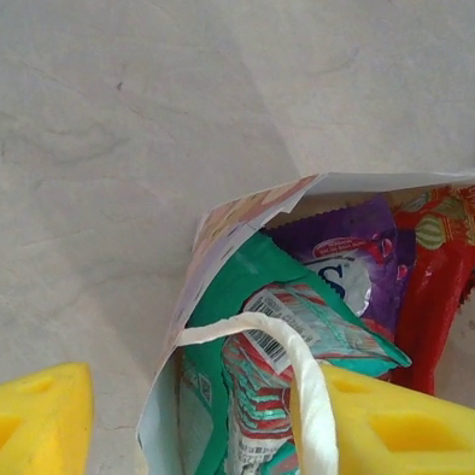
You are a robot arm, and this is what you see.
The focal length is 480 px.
If the purple packet at (x=346, y=244) shifted slightly left in the frame, would the horizontal distance between the purple packet at (x=346, y=244) and the teal packet at (x=204, y=388) shrink?
Options: no | yes
yes
If my eyes are on the purple packet at (x=346, y=244) and I'm where the camera is, should I glance left or right to spot the teal packet at (x=204, y=388)?
Options: left | right
left
If the screen darkens row by row starting at the top, which of the purple packet at (x=346, y=244) or the teal packet at (x=204, y=388) goes dark first?
Options: the teal packet | the purple packet
the purple packet
